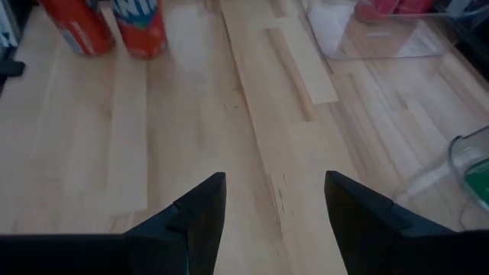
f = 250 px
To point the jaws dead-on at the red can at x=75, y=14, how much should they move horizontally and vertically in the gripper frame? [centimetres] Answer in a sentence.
Aligning the claw with the red can at x=75, y=14 in the end effector's frame takes 24.2 cm to the left and 9.6 cm up.
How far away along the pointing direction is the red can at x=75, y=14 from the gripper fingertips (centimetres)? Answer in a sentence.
Moving straight along its axis, the tool tip reaches the level of the red can at x=75, y=14 after 27.2 cm.
